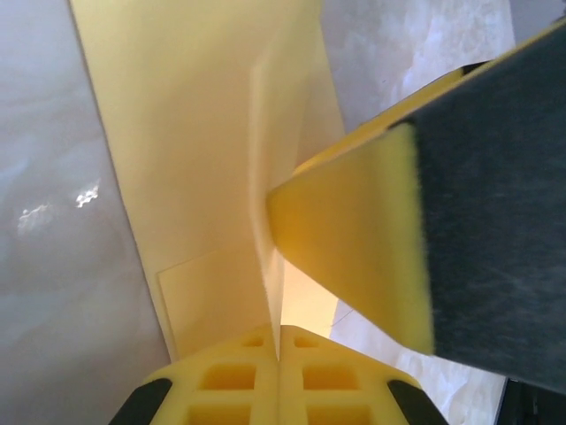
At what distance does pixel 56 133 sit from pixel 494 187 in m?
0.079

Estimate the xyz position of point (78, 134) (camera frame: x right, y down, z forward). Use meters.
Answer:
(-0.043, -0.018, 0.075)

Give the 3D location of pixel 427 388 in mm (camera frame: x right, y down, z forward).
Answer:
(85, 97, 194)

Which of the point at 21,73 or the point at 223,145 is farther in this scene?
the point at 223,145

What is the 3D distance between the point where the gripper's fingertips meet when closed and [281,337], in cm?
1.3

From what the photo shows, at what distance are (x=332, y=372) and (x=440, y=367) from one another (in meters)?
0.173

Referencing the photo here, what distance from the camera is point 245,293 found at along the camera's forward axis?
10.6 cm

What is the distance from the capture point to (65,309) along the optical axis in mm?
72

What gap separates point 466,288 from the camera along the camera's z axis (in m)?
0.040

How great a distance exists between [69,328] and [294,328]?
51 mm

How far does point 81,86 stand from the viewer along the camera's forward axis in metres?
0.076

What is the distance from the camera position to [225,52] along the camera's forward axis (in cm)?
10.3

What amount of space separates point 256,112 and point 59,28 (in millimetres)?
57

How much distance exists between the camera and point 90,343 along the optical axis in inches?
2.97

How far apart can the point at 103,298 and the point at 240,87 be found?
0.233 feet

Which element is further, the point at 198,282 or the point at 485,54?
the point at 485,54

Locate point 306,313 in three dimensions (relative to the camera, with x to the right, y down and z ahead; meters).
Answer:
(0.010, 0.035, 0.125)

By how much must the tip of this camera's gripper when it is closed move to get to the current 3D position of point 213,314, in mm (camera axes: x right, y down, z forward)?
(-19, -6, 4)

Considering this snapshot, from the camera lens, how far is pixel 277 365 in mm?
70

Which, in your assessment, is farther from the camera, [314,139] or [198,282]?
[314,139]

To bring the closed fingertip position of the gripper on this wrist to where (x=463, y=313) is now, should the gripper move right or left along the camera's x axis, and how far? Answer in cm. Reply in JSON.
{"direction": "right", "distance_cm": 2.1}

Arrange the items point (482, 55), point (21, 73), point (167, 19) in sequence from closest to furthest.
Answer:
point (21, 73), point (167, 19), point (482, 55)

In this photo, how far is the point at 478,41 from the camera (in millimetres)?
282

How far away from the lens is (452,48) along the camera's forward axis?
237 millimetres

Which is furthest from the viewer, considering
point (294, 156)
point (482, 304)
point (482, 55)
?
point (482, 55)

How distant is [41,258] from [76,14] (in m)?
0.053

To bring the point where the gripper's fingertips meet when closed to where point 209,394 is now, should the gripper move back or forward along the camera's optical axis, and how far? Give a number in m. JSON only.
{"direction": "back", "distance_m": 0.034}
